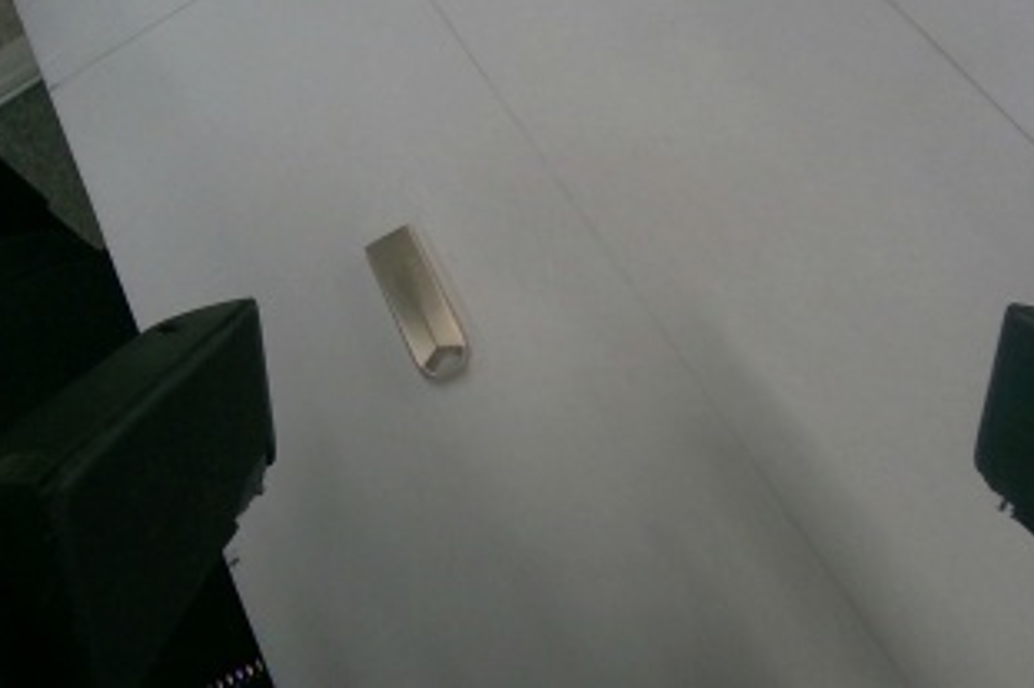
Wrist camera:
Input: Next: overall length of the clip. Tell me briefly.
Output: Physically, the clip is about 0.036 m in length.
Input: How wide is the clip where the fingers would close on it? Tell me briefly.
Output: The width across the clip works out to 0.013 m.
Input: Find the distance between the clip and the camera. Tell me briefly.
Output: The clip sits 0.166 m from the camera.
